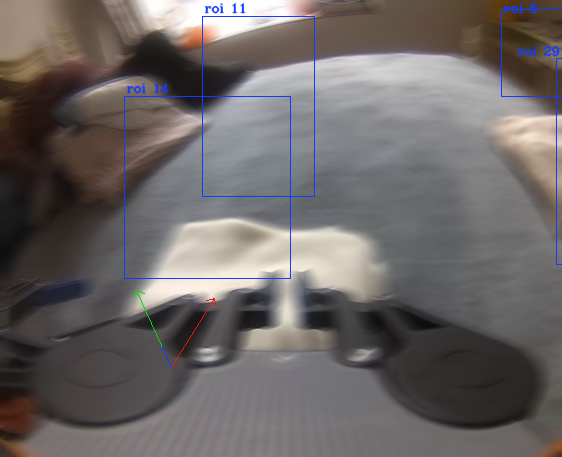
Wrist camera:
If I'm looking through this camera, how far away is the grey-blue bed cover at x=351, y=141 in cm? 38.3 centimeters
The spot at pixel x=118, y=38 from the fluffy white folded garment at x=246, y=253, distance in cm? 194.0 centimeters
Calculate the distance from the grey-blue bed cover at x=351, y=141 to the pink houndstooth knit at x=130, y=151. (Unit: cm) 44.7 centimeters
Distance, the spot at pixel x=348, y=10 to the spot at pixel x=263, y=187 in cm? 155.6 centimeters
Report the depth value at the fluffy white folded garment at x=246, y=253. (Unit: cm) 23.5 centimeters
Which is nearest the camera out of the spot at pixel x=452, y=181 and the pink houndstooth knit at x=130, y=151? the spot at pixel x=452, y=181
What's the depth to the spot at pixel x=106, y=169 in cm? 46.7 centimeters
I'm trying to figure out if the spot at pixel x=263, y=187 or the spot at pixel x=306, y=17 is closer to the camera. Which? the spot at pixel x=263, y=187
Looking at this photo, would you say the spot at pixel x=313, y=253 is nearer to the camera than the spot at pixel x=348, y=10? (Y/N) Y
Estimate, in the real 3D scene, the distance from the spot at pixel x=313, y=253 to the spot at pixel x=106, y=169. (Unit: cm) 50.4 centimeters
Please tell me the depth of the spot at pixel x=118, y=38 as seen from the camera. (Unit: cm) 121.4 centimeters
